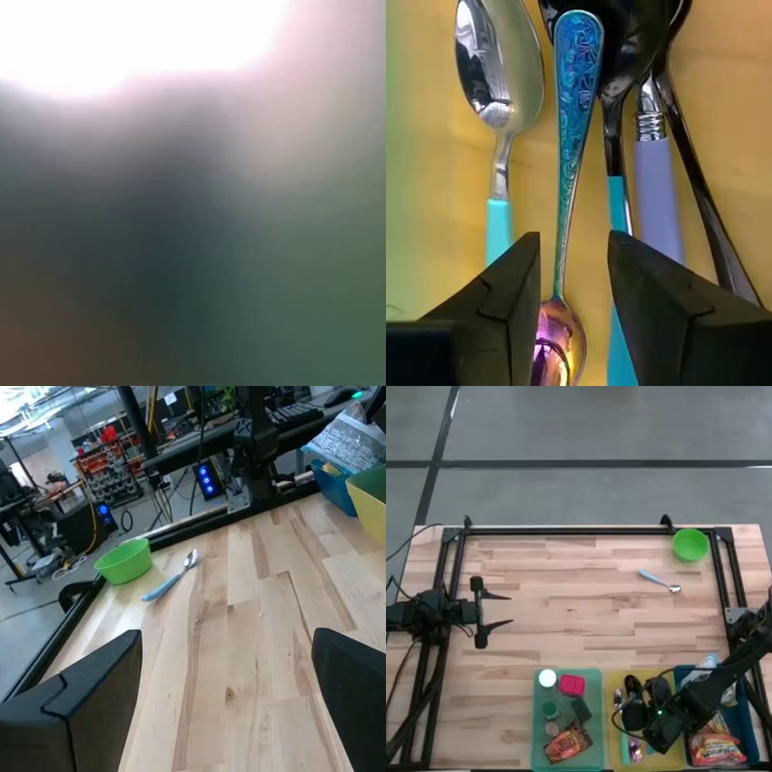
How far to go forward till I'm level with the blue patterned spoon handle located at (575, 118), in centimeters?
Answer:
2.8 centimeters
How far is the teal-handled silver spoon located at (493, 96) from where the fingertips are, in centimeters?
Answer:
6.6 centimeters
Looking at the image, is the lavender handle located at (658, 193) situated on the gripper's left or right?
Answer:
Right
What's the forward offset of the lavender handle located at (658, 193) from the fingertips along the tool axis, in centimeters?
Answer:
2.5 centimeters
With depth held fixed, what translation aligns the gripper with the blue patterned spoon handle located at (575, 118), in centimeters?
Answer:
Left by 0.1 centimeters, up by 3.7 centimeters
